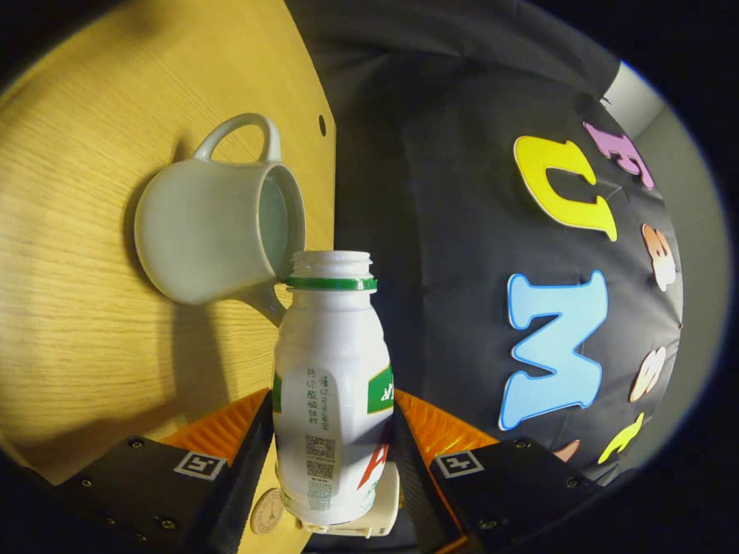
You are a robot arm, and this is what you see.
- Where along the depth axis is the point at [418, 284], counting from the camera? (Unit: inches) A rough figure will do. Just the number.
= 22
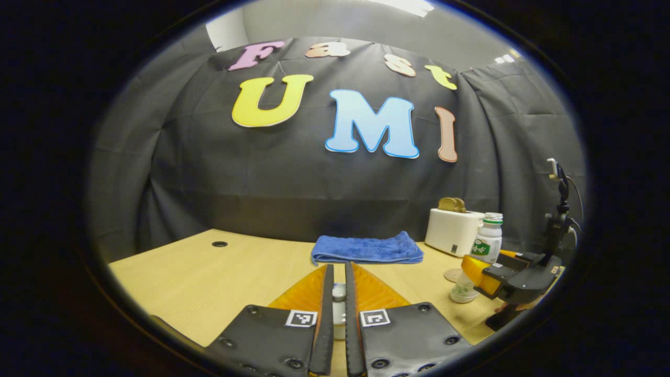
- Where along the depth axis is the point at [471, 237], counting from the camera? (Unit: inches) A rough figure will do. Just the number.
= 15
